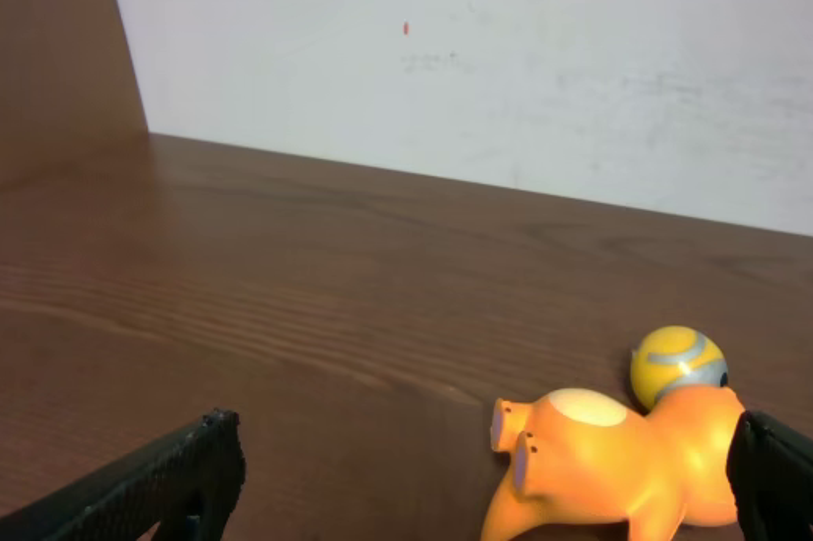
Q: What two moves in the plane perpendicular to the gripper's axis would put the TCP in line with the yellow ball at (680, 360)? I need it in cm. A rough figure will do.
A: 12 centimeters to the right and 11 centimeters down
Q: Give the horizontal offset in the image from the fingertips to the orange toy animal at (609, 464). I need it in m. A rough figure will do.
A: 0.06 meters to the right
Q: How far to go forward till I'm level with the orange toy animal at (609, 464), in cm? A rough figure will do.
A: about 9 centimeters
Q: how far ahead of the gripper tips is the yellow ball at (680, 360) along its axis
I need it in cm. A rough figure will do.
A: about 17 centimeters
